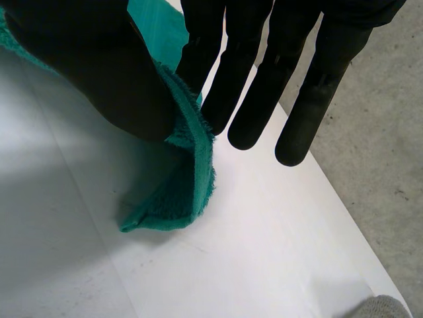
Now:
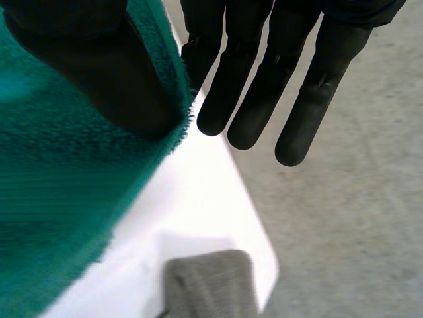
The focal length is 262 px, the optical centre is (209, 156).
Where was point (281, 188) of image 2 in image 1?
[401, 210]
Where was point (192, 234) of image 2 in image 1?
[336, 279]
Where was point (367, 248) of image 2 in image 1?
out of view
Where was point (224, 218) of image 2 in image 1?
[350, 254]
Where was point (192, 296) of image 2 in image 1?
out of view
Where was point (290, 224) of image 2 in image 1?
[421, 255]
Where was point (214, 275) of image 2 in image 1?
out of view
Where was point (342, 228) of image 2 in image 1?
out of view
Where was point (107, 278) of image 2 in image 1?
out of view
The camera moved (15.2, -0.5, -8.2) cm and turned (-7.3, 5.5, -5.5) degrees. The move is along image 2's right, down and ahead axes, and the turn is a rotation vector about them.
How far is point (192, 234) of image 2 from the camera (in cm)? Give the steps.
Match in image 1: (336, 279)
Lens distortion: small
With the camera's turn undone = (336, 279) rotated by (7.3, -5.5, 5.5) degrees = (291, 246)
Disparity in x = 291 - 192 = 99 px
Pixels from centre = 291 - 209 = 82 px
Depth = (focal length * move right - pixels from centre * move ahead) / disparity = (262 * 15.2 - 82 * (-8.2)) / 99 = (3982.4 - (-672.4)) / 99 = 4654.8 / 99 = 47.0 cm
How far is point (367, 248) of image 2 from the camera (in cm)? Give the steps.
Match in image 1: out of view, so can't triangulate
Depth by eye ~ 58.2 cm
